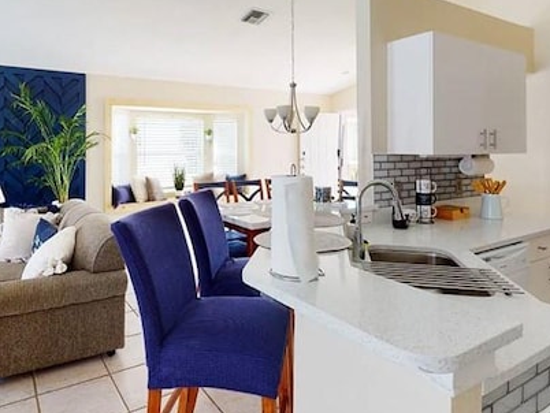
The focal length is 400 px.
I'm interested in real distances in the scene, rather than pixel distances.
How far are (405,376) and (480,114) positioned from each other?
2257mm

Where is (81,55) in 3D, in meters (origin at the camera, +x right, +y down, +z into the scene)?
(-2.33, -1.82, 4.39)

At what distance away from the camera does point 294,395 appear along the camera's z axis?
127 centimetres

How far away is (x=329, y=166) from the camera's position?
7.11 meters

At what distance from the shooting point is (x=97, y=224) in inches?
104

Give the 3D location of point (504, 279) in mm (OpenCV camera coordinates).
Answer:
(777, 238, 1485)

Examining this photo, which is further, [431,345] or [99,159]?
[99,159]

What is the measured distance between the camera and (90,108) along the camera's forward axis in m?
5.04

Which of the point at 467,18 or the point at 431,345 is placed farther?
the point at 467,18

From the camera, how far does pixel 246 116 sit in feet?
21.2

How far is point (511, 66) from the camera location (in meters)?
2.79

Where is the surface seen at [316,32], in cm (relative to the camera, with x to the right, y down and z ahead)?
(48, -208, 455)

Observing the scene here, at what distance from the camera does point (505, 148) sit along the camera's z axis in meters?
2.83

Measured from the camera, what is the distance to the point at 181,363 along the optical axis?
1.42m

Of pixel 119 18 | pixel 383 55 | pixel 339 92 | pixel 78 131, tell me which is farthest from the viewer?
pixel 339 92

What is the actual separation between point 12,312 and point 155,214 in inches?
54.2

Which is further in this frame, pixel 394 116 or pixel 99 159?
pixel 99 159

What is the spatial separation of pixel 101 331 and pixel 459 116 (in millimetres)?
2652

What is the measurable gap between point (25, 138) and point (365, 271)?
480cm

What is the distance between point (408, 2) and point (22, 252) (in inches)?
141

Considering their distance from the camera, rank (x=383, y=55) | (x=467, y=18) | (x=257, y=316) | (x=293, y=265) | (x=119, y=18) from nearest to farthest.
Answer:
(x=293, y=265)
(x=257, y=316)
(x=383, y=55)
(x=467, y=18)
(x=119, y=18)

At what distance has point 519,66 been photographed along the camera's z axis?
2.85 metres

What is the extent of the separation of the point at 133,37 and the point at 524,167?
13.8 feet
